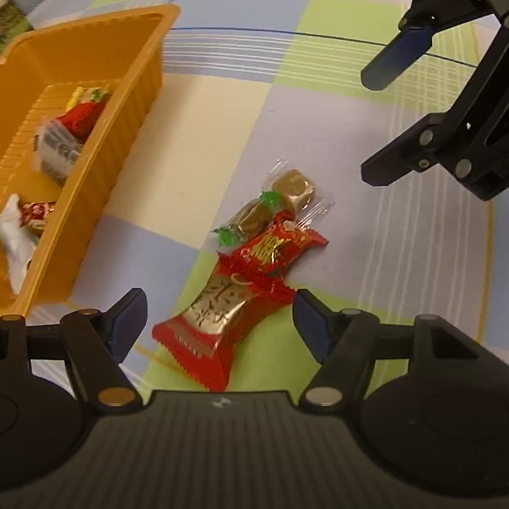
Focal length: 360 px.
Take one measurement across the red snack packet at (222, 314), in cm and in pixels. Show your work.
Physical size ~ 5.7 cm
Endpoints: (181, 367), (250, 279)
Size in the image = sqrt((250 - 181)**2 + (367 - 279)**2) = 112 px
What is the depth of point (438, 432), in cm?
4.4
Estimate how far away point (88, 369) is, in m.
0.068
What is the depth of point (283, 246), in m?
0.185
